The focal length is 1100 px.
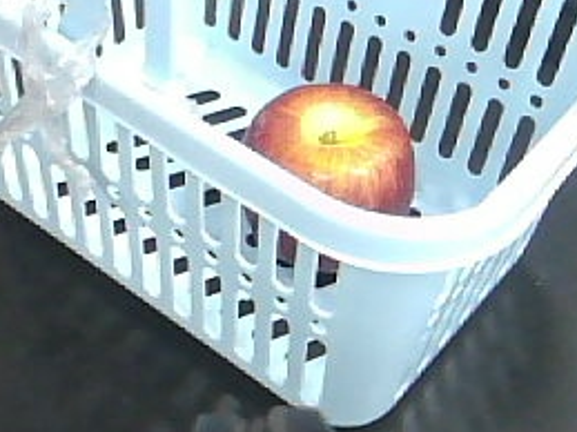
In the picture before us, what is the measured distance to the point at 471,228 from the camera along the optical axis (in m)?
0.325

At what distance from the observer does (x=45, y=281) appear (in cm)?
47.6

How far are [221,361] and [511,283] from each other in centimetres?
14.0

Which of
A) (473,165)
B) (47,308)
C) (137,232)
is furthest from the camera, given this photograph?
(473,165)

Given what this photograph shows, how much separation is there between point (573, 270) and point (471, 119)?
8.5 centimetres

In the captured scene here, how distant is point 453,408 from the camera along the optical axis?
0.453 meters

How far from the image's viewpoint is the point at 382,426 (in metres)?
0.445

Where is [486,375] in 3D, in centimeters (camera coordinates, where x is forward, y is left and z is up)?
(46.6, -8.2, -6.8)

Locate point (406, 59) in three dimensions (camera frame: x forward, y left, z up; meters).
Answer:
(0.515, -0.054, 0.073)

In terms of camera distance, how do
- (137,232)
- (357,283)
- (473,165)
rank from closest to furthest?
1. (357,283)
2. (137,232)
3. (473,165)

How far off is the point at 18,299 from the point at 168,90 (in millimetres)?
164

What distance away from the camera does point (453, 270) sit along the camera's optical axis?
0.367 metres

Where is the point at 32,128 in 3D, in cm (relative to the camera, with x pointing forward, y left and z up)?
(35.4, 8.5, 2.8)

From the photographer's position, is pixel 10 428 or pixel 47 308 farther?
pixel 47 308

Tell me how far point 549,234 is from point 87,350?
8.75 inches

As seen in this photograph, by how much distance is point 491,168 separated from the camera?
49.7cm

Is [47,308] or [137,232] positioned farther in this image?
[47,308]

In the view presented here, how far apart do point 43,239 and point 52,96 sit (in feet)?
0.511

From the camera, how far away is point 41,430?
0.427 m

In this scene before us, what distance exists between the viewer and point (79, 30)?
0.344m

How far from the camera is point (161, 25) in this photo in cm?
33.1

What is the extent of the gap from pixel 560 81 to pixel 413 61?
74mm

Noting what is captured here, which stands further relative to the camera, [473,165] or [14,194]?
[473,165]
